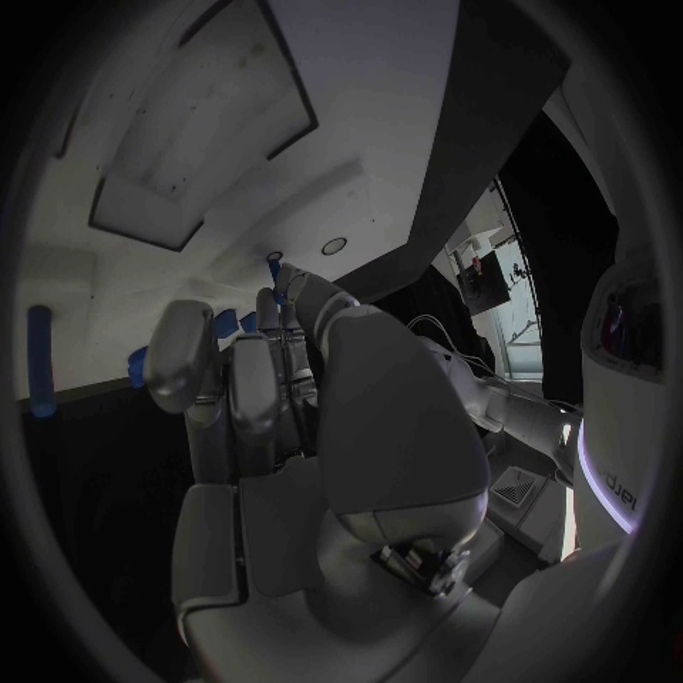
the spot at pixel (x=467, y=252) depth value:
1331 mm
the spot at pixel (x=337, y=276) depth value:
242 mm
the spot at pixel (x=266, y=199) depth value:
80 mm
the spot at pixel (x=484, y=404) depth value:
393 mm
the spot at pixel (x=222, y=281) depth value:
125 mm
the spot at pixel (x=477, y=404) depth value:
395 mm
